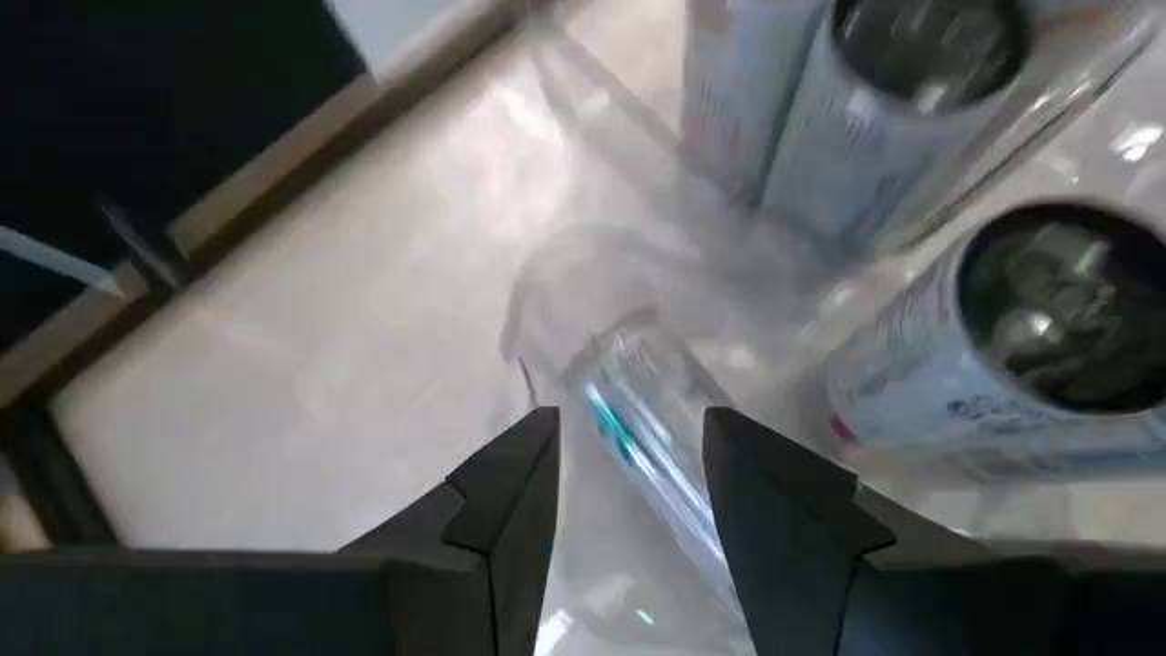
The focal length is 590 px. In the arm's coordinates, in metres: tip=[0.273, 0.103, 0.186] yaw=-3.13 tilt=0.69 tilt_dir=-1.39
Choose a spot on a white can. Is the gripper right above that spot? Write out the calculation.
White can: pixel (751, 35)
Where the gripper would land: (662, 492)
Gap right in the image ≈ 0.039 m
Gap up in the image ≈ 0.141 m
Image right, in the arm's axes = (cos(yaw), sin(yaw)) = (cos(-3.13), sin(-3.13)) = (-1.000, -0.012)
Image up, in the arm's axes = (-sin(yaw), cos(yaw)) = (0.012, -1.000)
Move = gap right × image right + gap up × image up = 0.039 × (-1.000, -0.012) + 0.141 × (0.012, -1.000) = (-0.037, -0.141) m
New position = tip + move = (0.273, 0.103) + (-0.037, -0.141) = (0.236, -0.038) m
Length of the move = √((-0.037)² + (-0.141)²) = 0.146 m
Lined up (within 0.02 m)? 0.146 ≥ 0.02, so no
